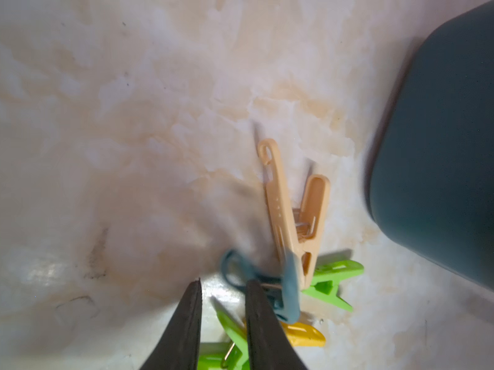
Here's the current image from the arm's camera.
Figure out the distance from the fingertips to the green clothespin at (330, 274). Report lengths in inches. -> 2.6 inches
